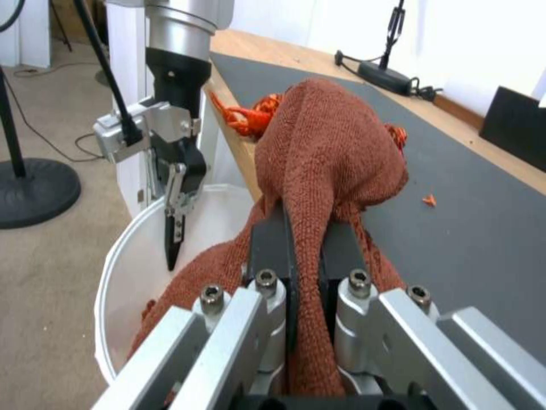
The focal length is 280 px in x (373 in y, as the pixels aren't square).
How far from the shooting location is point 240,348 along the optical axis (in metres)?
0.061

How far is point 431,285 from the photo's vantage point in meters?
0.185

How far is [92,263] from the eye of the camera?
106.3 cm

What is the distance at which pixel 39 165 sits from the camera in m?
1.309

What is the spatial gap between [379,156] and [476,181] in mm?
321

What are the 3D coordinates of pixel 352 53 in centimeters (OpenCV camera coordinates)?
(30.8, -44.9, 108.1)

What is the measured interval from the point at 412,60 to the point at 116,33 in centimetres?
109.0

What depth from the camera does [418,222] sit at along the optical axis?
24.5 centimetres

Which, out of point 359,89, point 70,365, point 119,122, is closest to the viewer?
point 119,122

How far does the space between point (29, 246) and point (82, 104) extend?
123.7 cm

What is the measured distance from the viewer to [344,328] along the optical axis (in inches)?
3.22

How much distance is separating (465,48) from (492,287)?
0.710 metres

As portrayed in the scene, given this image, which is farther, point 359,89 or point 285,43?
point 285,43

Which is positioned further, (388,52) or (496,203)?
(388,52)

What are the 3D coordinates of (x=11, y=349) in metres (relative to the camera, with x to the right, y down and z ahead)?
(-0.764, 0.313, 0.802)

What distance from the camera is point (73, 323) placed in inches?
34.82

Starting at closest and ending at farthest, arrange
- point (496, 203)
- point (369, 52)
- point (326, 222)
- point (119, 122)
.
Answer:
1. point (326, 222)
2. point (119, 122)
3. point (496, 203)
4. point (369, 52)

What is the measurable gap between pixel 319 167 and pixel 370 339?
56 millimetres

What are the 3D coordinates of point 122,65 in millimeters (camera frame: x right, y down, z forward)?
(-589, -410, 1070)

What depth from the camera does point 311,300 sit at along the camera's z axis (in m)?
0.090

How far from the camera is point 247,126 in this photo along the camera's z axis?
28.3cm

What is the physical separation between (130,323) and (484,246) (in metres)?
0.346

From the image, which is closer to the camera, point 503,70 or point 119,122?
point 119,122
